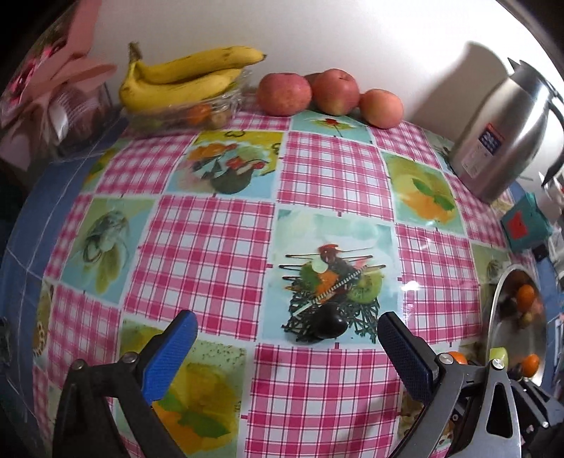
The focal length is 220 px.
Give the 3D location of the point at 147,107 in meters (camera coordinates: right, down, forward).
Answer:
(-0.182, -0.186, 0.197)

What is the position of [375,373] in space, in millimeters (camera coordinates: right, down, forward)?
(73, 102, 143)

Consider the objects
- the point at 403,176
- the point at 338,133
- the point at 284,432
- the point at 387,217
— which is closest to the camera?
the point at 284,432

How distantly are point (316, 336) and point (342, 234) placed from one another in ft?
0.31

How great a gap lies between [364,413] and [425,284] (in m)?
0.13

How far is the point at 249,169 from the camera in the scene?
0.22 m

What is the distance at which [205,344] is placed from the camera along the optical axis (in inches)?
5.75

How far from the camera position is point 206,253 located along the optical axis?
178 millimetres

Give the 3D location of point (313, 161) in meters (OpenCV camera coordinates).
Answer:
(0.031, -0.099, 0.231)

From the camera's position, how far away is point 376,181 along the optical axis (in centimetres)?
22.7

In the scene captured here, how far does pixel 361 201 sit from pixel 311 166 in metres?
0.07

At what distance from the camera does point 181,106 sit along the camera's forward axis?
0.21 metres

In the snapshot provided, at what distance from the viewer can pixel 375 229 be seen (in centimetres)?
20.0

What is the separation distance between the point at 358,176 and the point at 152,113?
0.28 m

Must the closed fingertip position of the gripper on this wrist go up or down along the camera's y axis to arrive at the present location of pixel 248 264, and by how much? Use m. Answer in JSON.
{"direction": "up", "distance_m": 0.021}

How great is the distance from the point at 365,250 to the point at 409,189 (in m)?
0.11

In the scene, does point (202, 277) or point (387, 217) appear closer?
point (202, 277)

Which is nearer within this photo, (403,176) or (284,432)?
(284,432)

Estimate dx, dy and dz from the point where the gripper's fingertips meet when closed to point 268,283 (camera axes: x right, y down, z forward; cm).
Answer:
(-1.4, -0.6, 4.1)

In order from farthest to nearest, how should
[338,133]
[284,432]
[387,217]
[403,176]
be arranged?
1. [338,133]
2. [403,176]
3. [387,217]
4. [284,432]

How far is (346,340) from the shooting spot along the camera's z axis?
155 millimetres

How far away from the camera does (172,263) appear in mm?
172

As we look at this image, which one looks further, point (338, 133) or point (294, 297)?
point (338, 133)

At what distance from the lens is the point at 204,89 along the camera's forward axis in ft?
0.67

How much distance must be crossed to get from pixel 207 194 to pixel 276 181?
71mm

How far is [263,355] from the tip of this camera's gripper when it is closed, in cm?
5.1

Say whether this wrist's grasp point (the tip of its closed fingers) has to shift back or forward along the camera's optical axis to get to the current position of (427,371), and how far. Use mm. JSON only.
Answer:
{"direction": "back", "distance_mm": 71}
